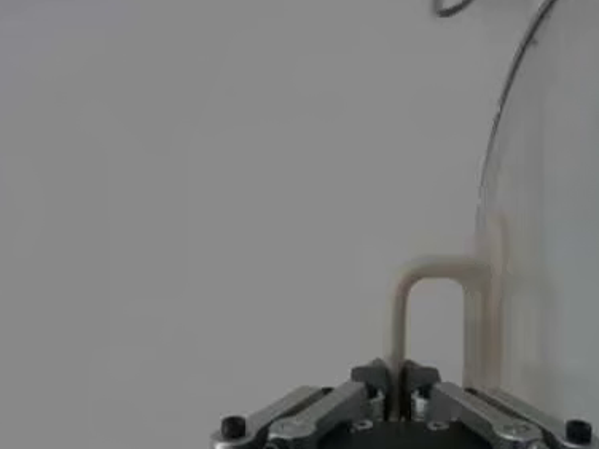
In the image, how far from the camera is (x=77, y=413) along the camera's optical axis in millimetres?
540

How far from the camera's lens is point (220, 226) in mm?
527

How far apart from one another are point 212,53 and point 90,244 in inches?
8.68

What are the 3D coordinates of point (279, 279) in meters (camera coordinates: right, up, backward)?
(-0.018, -0.055, -0.524)

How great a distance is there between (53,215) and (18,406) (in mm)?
193

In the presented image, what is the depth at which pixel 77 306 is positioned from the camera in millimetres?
539

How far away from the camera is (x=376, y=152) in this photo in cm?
52.0

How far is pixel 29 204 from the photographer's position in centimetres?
54.4

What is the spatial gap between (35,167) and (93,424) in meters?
0.258

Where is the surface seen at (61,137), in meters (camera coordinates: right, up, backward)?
(-0.227, 0.083, -0.540)

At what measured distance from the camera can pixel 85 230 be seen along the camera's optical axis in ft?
1.763

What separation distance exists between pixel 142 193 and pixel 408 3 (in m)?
0.320

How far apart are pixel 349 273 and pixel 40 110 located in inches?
13.33

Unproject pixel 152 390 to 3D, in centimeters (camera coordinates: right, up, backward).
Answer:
(-14.4, -16.5, -53.2)

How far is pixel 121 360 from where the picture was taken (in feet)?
1.756

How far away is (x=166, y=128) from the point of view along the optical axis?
529mm

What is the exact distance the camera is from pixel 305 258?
52.3 cm

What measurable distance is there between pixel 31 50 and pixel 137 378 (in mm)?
335
